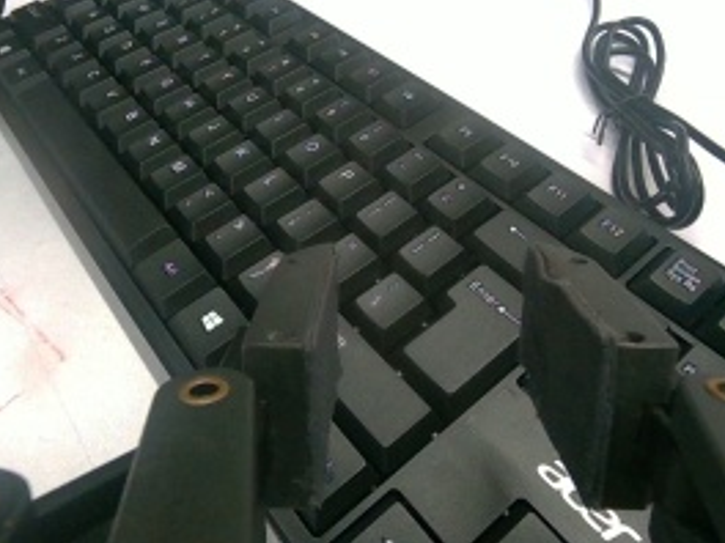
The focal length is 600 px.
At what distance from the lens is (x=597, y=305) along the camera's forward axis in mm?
80

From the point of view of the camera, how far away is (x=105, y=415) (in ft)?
0.539

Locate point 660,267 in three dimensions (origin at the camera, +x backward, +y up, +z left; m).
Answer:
(-0.152, 0.001, -0.077)

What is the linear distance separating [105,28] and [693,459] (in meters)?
0.273

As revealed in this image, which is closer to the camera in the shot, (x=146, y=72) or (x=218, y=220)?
(x=218, y=220)

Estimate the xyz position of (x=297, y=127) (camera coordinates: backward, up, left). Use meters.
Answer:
(-0.201, 0.049, 0.022)

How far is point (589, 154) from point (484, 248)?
0.080 meters

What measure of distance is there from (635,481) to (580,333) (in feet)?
0.066

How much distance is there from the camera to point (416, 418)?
0.134m

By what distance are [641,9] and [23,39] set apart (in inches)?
11.09

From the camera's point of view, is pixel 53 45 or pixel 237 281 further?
pixel 53 45

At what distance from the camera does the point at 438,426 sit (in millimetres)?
137

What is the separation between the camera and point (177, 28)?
0.821 feet

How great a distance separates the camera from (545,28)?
267 millimetres

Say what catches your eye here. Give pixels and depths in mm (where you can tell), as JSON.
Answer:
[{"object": "keyboard", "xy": [210, 108], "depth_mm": 214}, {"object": "coiled cable", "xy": [641, 124]}]

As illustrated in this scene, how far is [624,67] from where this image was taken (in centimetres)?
24.2

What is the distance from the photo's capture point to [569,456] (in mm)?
83

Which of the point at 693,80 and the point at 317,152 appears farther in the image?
the point at 693,80
